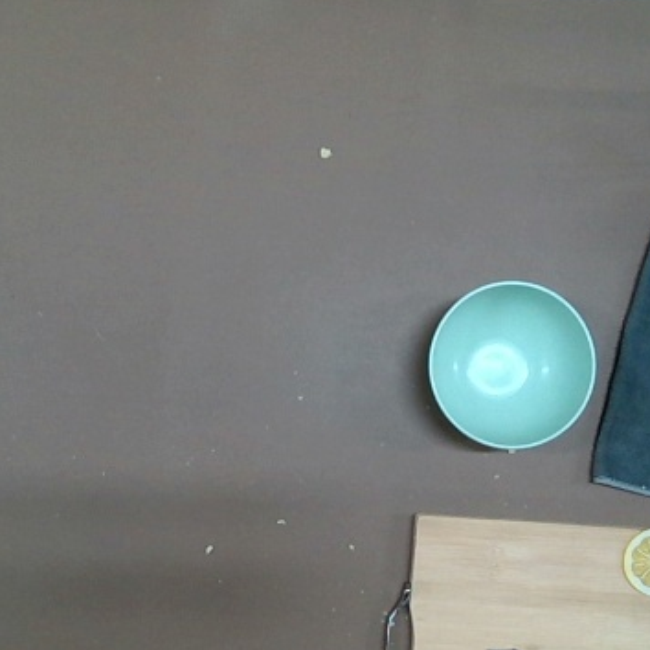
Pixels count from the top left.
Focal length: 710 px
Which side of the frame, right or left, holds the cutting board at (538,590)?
right
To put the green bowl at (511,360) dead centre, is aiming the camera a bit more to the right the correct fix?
yes
